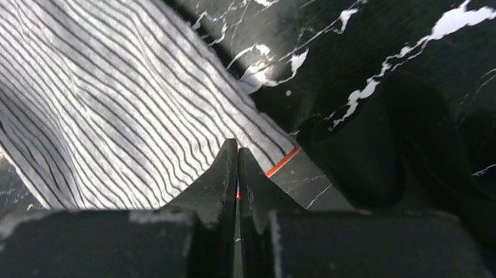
If this image were mirrored left-to-right, would the small orange-red tag seen at <282, 161> then be to the right or left of the underwear seen at <93, 64>?
left
Which way, right or left in the camera view, would the underwear seen at <93, 64> need to slide to close the horizontal gap with the small orange-red tag seen at <282, 161>?
right
